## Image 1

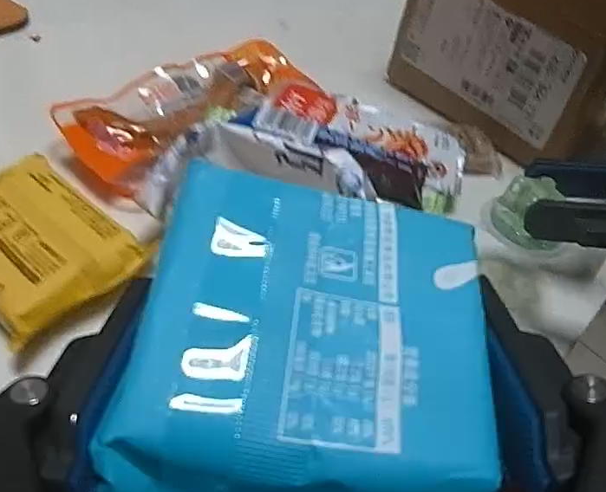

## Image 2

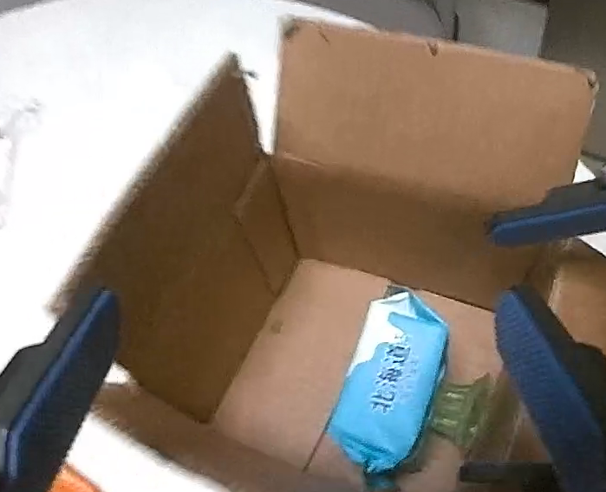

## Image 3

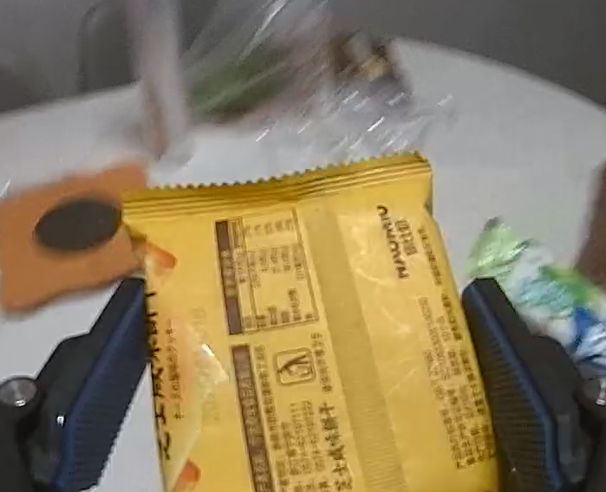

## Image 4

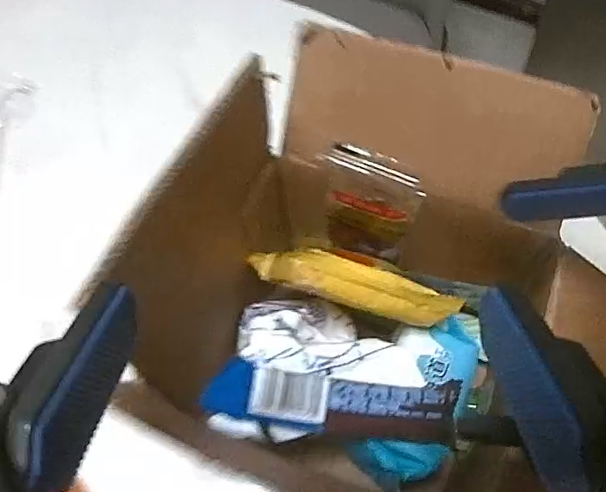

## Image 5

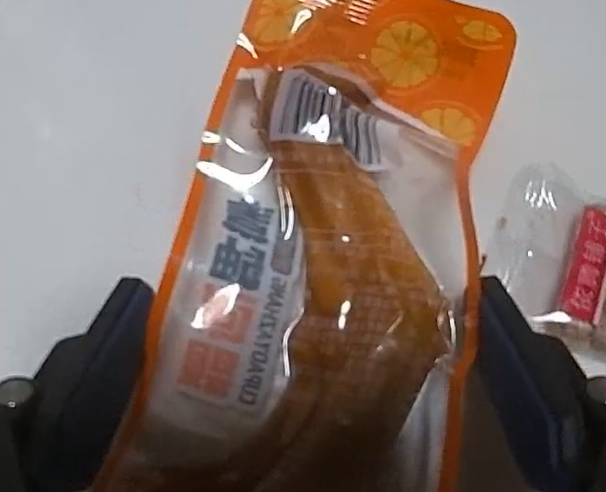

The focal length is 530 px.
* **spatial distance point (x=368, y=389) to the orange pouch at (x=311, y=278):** 0.026 metres
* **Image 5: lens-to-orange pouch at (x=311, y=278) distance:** 0.112 metres
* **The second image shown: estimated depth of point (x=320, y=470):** 0.294 metres
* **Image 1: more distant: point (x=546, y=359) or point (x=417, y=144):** Point (x=417, y=144)
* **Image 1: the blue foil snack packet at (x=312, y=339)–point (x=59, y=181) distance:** 0.196 metres
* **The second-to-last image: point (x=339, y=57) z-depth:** 0.241 metres
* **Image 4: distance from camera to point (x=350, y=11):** 1.094 metres
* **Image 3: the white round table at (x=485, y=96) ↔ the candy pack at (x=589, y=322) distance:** 0.640 metres
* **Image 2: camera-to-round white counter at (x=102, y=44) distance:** 0.543 metres
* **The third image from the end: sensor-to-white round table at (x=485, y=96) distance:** 0.718 metres
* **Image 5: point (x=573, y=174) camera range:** 0.142 metres
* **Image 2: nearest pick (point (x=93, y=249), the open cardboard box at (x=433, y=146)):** Point (x=93, y=249)
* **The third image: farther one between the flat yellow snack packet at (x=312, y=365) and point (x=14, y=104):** Point (x=14, y=104)
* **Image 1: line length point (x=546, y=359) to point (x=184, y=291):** 0.066 metres
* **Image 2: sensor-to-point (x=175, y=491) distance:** 0.303 metres
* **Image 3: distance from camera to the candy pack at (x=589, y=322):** 0.150 metres
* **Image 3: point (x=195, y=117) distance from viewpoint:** 0.659 metres
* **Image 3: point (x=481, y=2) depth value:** 1.451 metres
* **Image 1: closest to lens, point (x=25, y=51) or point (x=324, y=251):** Point (x=324, y=251)
